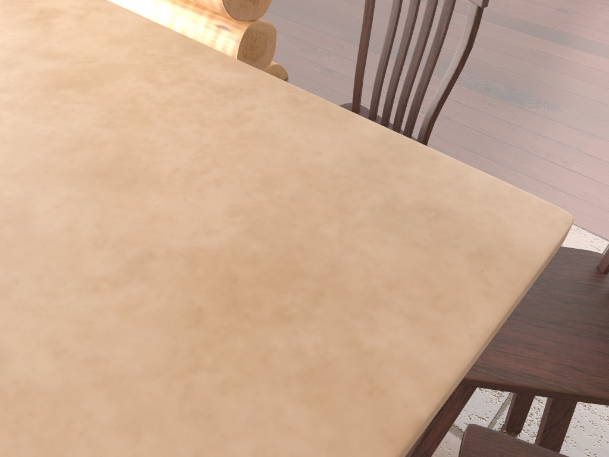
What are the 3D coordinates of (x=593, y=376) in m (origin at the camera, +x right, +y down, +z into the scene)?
(0.56, 0.28, 1.01)

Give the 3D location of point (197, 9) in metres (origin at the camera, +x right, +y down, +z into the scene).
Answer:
(-0.65, -1.34, 3.23)

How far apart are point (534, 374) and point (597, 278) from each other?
318 millimetres

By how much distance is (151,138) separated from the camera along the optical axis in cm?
90

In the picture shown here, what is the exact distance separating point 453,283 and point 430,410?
0.58 feet

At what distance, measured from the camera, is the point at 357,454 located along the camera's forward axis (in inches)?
20.4

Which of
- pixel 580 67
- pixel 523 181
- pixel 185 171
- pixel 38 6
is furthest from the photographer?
pixel 580 67

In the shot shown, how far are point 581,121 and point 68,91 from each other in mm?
2975

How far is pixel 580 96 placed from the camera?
3287 mm

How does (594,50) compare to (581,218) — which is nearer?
(581,218)

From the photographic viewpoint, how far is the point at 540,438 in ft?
4.15

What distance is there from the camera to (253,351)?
1.97ft

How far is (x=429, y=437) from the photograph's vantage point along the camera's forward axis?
1.35m

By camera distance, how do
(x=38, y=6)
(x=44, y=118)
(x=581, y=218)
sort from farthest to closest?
(x=581, y=218) > (x=38, y=6) > (x=44, y=118)

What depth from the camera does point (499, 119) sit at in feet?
10.2

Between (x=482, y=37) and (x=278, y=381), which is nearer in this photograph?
(x=278, y=381)

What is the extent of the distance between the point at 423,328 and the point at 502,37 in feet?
12.5

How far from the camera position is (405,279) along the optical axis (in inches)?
26.5

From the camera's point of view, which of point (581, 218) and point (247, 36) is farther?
point (247, 36)

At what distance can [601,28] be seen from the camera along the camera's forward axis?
12.9 feet

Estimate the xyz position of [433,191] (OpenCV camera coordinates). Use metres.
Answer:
(0.19, -0.05, 0.79)

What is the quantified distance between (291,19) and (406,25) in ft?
9.59

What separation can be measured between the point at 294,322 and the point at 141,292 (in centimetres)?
20
